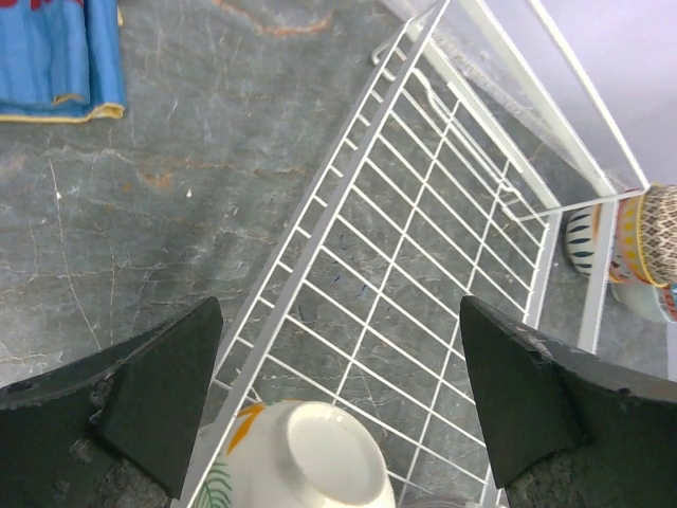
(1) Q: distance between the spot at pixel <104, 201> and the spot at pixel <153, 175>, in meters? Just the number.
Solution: 0.034
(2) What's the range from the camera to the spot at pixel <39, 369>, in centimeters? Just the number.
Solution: 21.6
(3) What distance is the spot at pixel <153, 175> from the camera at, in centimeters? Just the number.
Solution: 26.2
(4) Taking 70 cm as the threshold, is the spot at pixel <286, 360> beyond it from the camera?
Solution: No.
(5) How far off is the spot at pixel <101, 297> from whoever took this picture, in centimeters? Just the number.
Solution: 23.6
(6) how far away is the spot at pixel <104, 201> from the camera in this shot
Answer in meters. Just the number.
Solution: 0.244
